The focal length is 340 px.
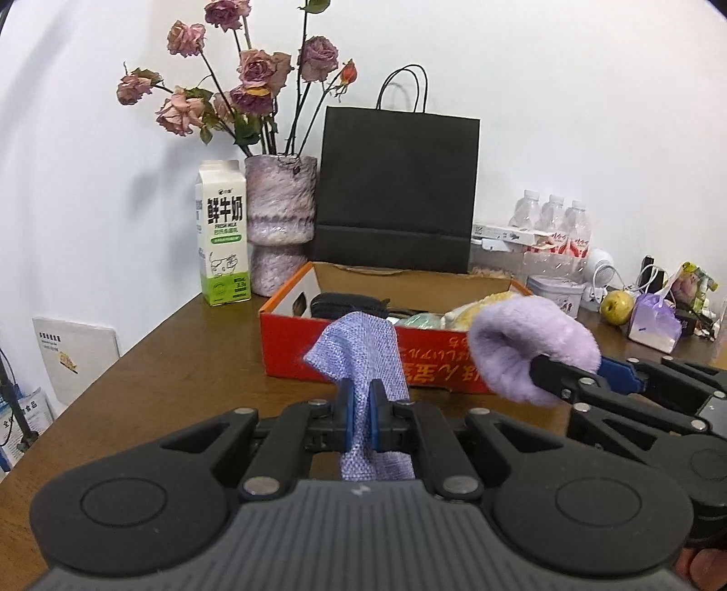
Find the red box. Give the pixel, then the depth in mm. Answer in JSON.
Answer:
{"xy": [455, 364], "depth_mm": 310}

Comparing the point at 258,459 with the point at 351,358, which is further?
the point at 351,358

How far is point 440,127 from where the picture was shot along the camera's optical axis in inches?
18.58

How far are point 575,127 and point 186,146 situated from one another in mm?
826

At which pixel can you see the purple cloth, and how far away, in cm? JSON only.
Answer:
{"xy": [359, 359], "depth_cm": 16.5}

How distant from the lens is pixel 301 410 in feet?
0.310

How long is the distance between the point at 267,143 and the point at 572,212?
609 millimetres

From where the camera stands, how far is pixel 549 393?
6.48 inches

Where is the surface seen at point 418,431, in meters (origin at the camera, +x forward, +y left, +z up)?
(0.084, -0.015, -0.034)

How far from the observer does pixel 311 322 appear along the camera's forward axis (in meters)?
0.305

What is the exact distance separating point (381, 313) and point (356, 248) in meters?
0.254

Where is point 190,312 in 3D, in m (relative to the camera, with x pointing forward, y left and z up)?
(0.479, 0.266, -0.014)

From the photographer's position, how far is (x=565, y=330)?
161 millimetres

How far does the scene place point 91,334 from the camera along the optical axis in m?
0.714

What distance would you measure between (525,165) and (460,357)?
1.618 feet

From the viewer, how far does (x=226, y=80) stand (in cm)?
53.6

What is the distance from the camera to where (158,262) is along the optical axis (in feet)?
2.170

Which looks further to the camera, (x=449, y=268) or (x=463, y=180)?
(x=449, y=268)

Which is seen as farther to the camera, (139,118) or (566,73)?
(139,118)
